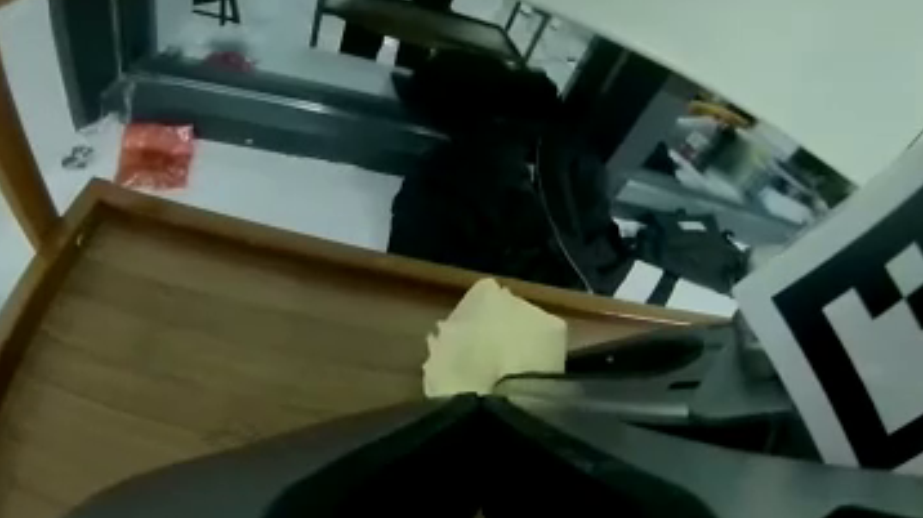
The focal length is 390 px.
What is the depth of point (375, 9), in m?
1.105
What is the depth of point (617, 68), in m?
0.670
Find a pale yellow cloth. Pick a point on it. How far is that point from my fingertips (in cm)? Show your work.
Where the fingertips would meet: pixel (496, 390), depth ≈ 11.0 cm
Pale yellow cloth: pixel (493, 338), depth ≈ 18.0 cm
Forward = object depth − fingertip depth = 18.0 − 11.0 = 7.0 cm
Right of the fingertips ≈ 0.3 cm
Down from the fingertips ≈ 0.8 cm
Straight-line distance = √(forward² + right² + down²) = √(7.0² + 0.3² + 0.8²) = 7.1 cm
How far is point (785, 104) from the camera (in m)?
0.558
